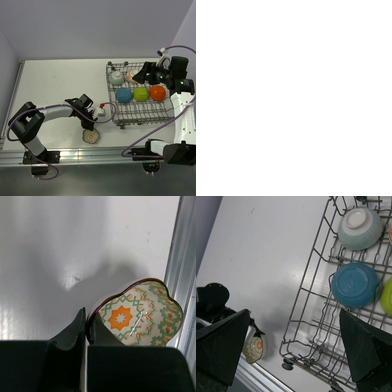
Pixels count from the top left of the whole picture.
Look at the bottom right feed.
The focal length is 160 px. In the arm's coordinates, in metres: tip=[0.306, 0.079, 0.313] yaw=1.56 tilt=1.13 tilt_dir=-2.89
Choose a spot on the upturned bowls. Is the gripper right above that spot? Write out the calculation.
Upturned bowls: pixel (354, 285)
Where the gripper would land: (355, 319)
Gap right in the image ≈ 0.014 m
Gap up in the image ≈ 0.076 m
Image right, in the arm's axes = (cos(yaw), sin(yaw)) = (cos(1.56), sin(1.56)) = (0.011, 1.000)
Image up, in the arm's axes = (-sin(yaw), cos(yaw)) = (-1.000, 0.011)
Move = gap right × image right + gap up × image up = 0.014 × (0.011, 1.000) + 0.076 × (-1.000, 0.011) = (-0.076, 0.015) m
Goal = tip + move = (0.306, 0.079) + (-0.076, 0.015) = (0.230, 0.094) m
Distance to move = √((-0.076)² + 0.015²) = 0.077 m
Lined up (within 0.02 m)? 0.077 ≥ 0.02, so no
